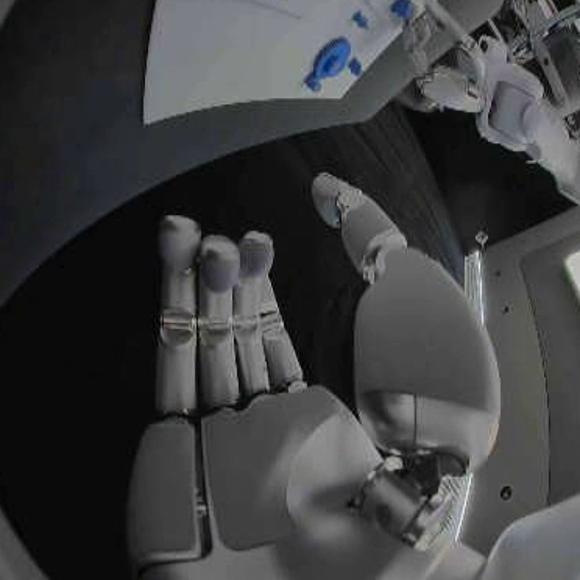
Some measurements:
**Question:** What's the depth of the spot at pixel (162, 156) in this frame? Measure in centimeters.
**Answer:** It's 21.2 centimeters away.

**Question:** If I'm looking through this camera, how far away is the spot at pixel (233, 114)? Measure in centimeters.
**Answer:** About 23.7 centimeters from the camera.

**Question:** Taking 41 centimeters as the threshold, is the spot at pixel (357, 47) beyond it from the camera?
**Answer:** No

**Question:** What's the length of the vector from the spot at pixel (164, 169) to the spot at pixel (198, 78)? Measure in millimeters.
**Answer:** approx 119 millimeters

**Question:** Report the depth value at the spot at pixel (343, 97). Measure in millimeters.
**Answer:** Roughly 388 millimeters.

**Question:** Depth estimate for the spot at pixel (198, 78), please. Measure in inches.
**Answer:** 5.8 inches.

